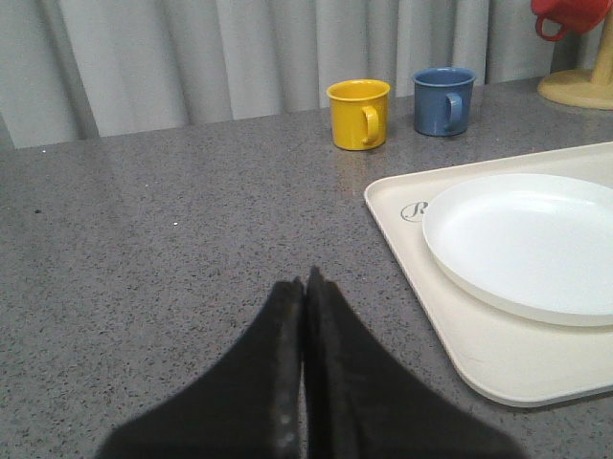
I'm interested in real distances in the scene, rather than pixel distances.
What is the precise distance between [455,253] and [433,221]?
0.127ft

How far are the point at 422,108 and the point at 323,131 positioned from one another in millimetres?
139

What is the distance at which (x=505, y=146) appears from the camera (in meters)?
0.568

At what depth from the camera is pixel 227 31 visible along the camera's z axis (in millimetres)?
672

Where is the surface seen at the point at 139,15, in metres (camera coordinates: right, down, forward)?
(-0.227, -0.261, 0.640)

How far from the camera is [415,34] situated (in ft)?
2.349

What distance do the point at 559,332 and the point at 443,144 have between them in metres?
0.321

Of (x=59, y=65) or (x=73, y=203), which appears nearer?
(x=73, y=203)

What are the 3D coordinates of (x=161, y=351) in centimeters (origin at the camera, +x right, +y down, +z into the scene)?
(-10.1, 9.9, 32.7)

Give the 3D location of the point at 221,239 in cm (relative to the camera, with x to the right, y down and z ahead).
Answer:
(-8.1, 3.0, 44.2)

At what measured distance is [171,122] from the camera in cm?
71.8

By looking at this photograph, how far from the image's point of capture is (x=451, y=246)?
1.314ft

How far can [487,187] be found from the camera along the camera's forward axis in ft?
1.503

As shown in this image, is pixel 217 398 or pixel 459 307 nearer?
pixel 217 398

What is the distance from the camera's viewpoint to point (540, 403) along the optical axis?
263 millimetres

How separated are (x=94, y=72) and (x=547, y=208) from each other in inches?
23.59

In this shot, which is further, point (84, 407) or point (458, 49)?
point (458, 49)

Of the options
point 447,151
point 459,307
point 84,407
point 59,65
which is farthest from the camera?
point 59,65

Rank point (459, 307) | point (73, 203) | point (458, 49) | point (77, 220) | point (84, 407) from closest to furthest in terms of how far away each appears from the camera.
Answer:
point (84, 407)
point (459, 307)
point (77, 220)
point (73, 203)
point (458, 49)

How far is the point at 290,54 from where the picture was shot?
717 mm

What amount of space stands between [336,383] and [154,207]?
470 mm

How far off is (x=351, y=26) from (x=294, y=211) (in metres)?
0.368

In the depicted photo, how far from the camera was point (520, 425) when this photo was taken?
0.848ft
